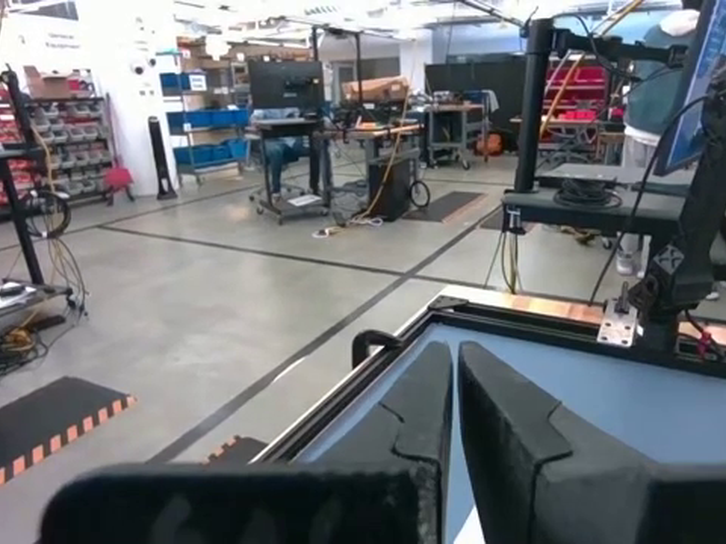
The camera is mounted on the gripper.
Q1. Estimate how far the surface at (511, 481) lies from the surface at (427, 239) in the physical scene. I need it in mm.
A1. 4832mm.

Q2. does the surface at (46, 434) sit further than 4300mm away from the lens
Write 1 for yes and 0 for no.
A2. 0

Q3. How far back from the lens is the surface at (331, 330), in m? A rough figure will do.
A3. 3.10m.

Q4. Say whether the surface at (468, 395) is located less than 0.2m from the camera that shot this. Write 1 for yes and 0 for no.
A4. 1

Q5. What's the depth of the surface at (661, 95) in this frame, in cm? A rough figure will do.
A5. 113cm.

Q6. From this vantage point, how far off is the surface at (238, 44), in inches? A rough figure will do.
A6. 262in.

